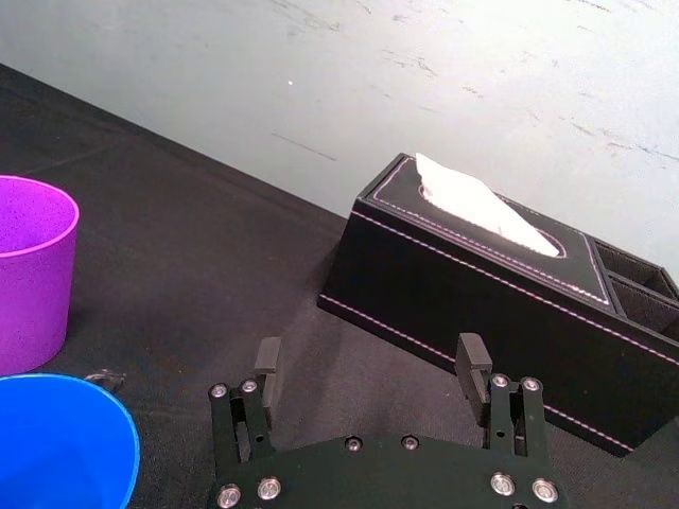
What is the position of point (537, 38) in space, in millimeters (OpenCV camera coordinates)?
(245, -282, 523)

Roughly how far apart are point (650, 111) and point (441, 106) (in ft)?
0.849

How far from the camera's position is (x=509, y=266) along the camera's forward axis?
0.823 ft

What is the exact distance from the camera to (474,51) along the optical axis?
1.817 feet

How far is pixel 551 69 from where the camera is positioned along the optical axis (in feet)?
1.749

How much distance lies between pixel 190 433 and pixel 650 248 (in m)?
0.656

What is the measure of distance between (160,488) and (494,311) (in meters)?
0.207

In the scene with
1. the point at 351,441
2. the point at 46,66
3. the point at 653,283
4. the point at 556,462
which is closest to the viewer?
the point at 351,441

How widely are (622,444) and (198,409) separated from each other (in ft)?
0.901

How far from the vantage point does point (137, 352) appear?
236 millimetres

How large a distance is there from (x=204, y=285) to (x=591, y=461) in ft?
0.947

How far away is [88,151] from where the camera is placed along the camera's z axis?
39.1cm

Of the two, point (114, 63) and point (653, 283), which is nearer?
point (653, 283)

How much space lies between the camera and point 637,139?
0.537 metres

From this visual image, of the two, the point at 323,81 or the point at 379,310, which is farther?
the point at 323,81

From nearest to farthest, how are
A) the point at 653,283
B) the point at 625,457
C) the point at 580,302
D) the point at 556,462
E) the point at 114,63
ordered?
the point at 580,302 → the point at 556,462 → the point at 625,457 → the point at 653,283 → the point at 114,63

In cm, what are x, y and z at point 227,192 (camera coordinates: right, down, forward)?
(-11.4, -6.7, 40.8)

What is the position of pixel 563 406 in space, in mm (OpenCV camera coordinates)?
(149, 99, 281)

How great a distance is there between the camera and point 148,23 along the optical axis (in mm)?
696

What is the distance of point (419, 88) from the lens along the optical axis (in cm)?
59.9

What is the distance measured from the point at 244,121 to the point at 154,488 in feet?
2.096

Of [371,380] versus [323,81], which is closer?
[371,380]

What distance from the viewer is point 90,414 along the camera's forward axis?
131mm
